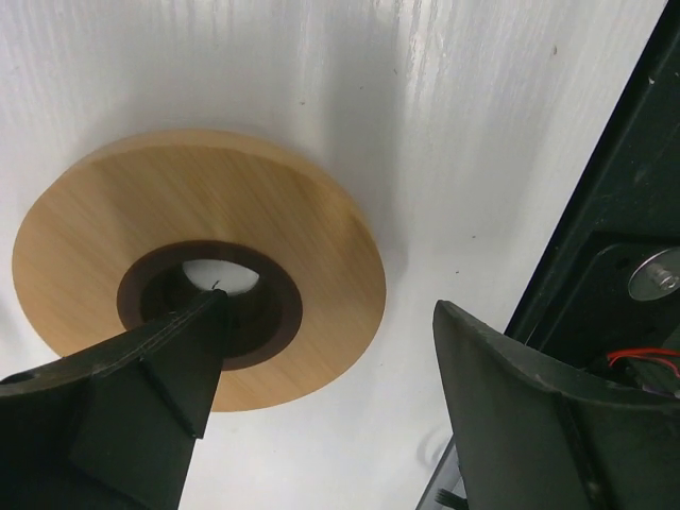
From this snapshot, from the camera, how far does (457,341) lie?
116mm

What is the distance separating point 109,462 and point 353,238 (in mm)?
86

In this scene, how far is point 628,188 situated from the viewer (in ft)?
0.53

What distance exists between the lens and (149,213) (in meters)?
0.12

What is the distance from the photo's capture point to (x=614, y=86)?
0.450ft

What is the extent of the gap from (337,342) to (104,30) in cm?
12.3

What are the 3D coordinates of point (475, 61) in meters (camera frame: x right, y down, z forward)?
(0.040, -0.061, 0.127)

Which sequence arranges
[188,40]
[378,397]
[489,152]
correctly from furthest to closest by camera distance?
[378,397], [489,152], [188,40]

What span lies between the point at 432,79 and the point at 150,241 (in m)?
0.10

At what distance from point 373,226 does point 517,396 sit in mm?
95

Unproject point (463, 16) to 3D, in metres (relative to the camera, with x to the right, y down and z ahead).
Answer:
(0.034, -0.070, 0.119)

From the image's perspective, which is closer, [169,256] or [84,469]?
[84,469]

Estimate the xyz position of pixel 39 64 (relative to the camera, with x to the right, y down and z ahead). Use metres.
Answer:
(-0.084, -0.054, 0.114)

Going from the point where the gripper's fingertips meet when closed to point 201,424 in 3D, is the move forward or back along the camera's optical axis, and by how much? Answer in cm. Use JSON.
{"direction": "back", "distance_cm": 2.8}

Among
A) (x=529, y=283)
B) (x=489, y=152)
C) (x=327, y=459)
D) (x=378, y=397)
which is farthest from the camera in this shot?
(x=327, y=459)

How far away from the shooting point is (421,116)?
13.6 cm

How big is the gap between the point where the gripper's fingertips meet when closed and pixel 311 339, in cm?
1.8

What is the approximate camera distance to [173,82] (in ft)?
0.40

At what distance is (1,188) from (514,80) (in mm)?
169

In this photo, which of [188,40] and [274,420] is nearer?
[188,40]

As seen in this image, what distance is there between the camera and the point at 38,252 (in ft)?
0.40

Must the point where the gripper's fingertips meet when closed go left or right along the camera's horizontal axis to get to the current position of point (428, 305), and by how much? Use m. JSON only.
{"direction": "right", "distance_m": 0.043}

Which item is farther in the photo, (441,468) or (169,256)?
(441,468)

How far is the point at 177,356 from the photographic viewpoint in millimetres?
103

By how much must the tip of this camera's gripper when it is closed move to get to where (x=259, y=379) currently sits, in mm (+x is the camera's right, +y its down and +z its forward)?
(-30, 33, 18)

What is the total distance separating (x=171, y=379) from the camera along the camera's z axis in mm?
99

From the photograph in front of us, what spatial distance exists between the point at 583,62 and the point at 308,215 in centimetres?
10.0
